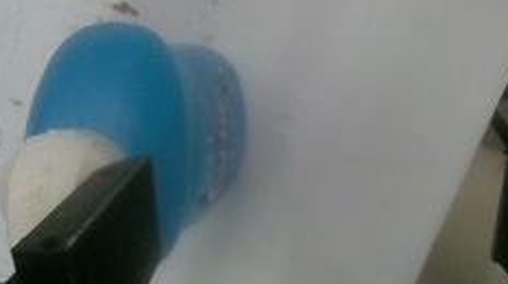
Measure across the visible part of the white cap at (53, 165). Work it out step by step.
Real span ≈ 2.7 cm
Edge pixels: (2, 207), (94, 133)
Apparent span = √((94 − 2)² + (207 − 133)²) = 118 px
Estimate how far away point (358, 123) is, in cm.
30.1
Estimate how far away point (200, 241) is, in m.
0.32
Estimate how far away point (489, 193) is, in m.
0.45
